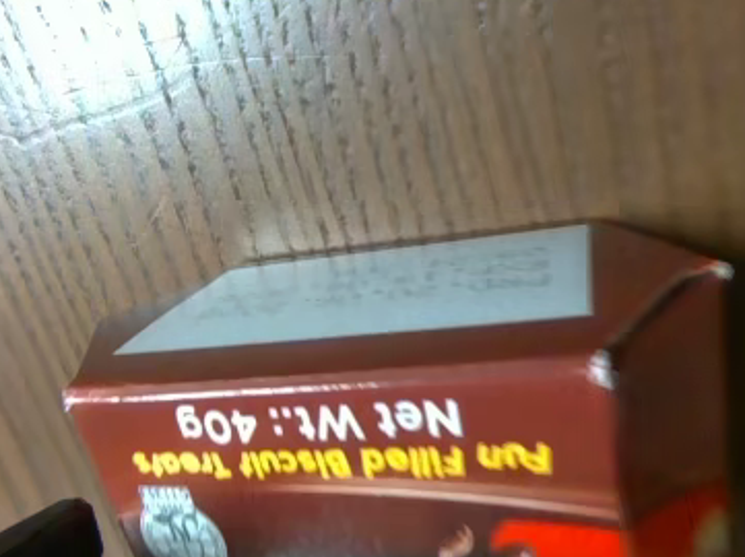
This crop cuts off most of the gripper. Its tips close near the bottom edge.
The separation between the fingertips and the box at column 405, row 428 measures 0.04 meters.
